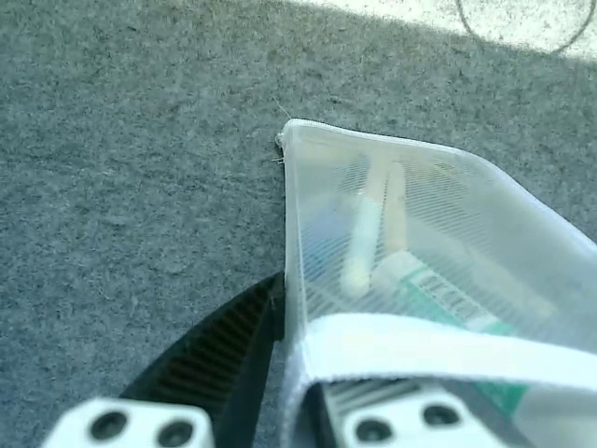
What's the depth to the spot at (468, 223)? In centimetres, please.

23.0 cm

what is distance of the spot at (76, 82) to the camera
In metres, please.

0.266 m

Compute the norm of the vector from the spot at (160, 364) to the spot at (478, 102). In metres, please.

0.263 m

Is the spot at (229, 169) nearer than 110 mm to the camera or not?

No

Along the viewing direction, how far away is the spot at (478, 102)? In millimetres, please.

279 mm

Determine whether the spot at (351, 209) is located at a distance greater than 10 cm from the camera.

Yes

